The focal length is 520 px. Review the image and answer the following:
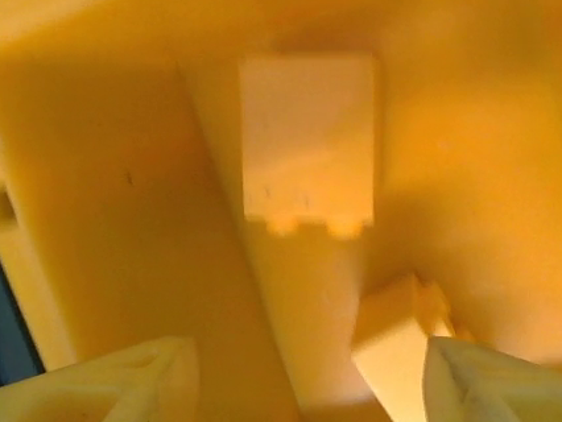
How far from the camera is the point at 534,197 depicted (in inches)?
5.44

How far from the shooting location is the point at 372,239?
0.152 metres

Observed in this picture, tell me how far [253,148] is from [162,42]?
32 millimetres

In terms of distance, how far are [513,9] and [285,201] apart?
7.7 centimetres

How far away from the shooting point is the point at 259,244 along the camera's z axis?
0.527 ft

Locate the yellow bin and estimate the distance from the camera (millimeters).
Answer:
(85, 137), 106 millimeters

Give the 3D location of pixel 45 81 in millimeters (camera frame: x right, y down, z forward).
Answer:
(-45, -25, 99)

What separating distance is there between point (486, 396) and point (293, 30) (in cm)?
10.7

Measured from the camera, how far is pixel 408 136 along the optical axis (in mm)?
142

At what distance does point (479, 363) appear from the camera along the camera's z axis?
3.15 inches

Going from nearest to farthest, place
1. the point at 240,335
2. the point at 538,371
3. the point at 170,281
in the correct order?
1. the point at 538,371
2. the point at 170,281
3. the point at 240,335

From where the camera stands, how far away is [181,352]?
3.37 inches

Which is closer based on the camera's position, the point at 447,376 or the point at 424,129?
the point at 447,376

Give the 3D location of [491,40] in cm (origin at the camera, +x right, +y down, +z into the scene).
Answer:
(5.5, -4.5, 13.1)

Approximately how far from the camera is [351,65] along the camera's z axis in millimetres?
113

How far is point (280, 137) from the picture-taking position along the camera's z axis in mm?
120

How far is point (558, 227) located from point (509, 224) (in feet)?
0.042
